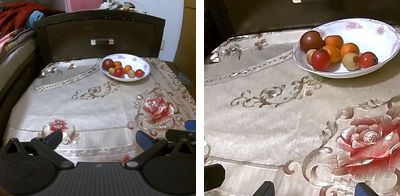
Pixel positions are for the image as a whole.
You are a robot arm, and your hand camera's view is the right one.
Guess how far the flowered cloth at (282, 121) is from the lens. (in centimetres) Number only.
33.0

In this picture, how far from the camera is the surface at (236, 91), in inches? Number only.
16.2

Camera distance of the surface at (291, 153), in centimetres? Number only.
28.2

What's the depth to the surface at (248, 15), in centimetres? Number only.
53.0

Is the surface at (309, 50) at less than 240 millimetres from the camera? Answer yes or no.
no

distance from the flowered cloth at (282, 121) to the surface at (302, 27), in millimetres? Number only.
263

